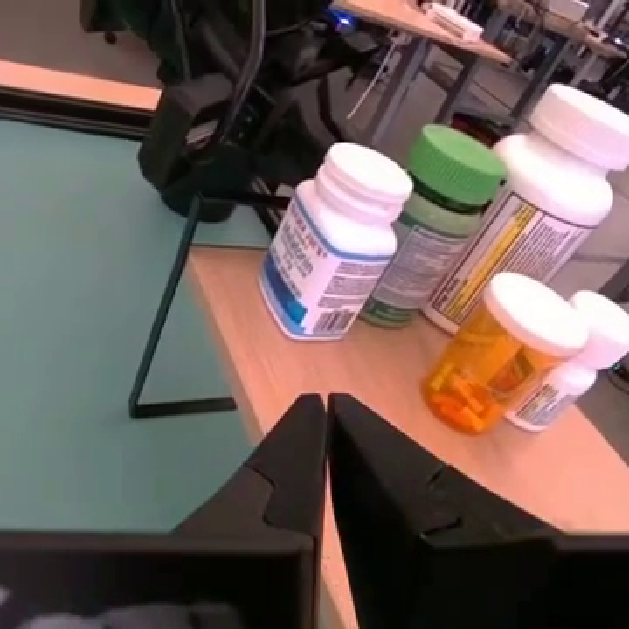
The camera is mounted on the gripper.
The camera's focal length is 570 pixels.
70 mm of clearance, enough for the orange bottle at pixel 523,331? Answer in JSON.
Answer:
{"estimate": true}
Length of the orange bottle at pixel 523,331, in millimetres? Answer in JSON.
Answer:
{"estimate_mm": 76}
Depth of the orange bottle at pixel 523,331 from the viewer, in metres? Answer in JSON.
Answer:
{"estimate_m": 0.225}
